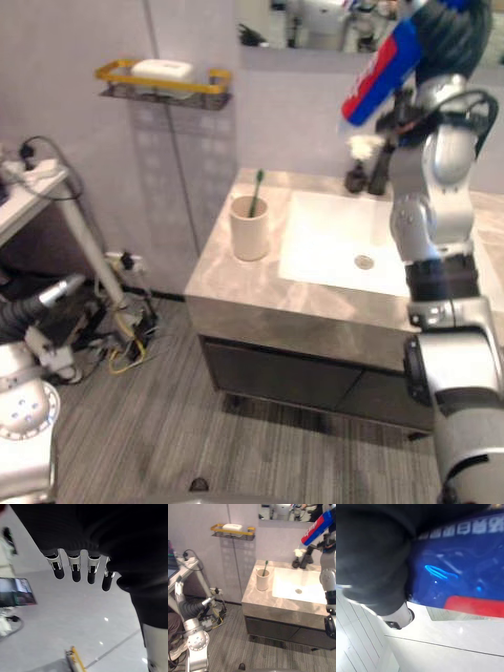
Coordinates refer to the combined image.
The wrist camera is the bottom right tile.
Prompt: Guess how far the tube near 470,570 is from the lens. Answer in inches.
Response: 2.1 in

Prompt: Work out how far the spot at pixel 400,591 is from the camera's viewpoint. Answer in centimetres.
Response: 7.7 cm

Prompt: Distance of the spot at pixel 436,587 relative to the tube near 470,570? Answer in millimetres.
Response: 25 mm

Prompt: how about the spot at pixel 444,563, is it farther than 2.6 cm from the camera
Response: yep

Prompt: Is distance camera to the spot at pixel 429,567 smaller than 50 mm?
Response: nope

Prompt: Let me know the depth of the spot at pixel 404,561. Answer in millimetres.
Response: 66 mm

